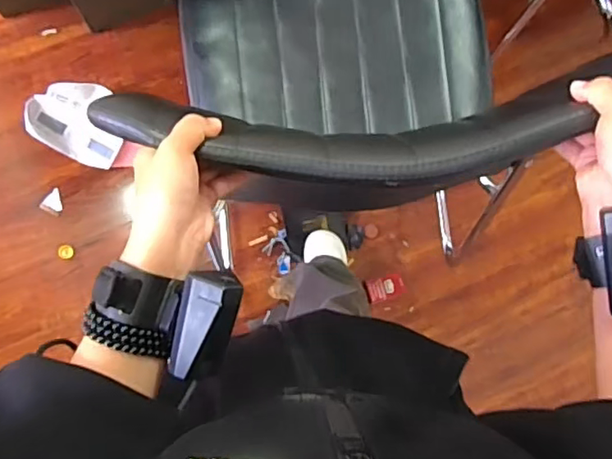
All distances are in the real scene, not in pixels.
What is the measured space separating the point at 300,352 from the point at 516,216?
3.198ft

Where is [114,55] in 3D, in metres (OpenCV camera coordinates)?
(-0.436, -0.397, 1.342)

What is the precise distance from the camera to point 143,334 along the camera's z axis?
371mm

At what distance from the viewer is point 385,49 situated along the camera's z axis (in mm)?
829

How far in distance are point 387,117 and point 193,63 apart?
284 mm

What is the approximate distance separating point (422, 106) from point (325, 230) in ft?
1.776

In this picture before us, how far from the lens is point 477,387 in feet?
4.618

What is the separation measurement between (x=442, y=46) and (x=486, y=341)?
819 millimetres

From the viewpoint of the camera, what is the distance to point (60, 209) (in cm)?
130.3

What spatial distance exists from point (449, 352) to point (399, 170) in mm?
257

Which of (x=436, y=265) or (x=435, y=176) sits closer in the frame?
(x=435, y=176)

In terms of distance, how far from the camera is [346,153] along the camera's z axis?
0.420 metres

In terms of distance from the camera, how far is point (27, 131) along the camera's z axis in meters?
1.276

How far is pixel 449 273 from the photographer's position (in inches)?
55.27

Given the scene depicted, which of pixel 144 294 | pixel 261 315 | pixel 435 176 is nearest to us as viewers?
pixel 144 294

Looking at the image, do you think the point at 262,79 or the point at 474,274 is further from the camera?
the point at 474,274

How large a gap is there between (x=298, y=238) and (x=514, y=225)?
19.95 inches

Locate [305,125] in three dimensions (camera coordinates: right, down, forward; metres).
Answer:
(-0.001, -0.142, 0.803)

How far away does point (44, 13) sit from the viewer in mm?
1358

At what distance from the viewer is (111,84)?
1.339 m

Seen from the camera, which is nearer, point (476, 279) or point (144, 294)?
point (144, 294)

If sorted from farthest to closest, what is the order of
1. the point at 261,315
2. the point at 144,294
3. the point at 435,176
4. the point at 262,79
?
the point at 261,315, the point at 262,79, the point at 435,176, the point at 144,294

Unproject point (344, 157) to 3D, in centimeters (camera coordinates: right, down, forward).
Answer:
(2.7, -5.1, 41.5)
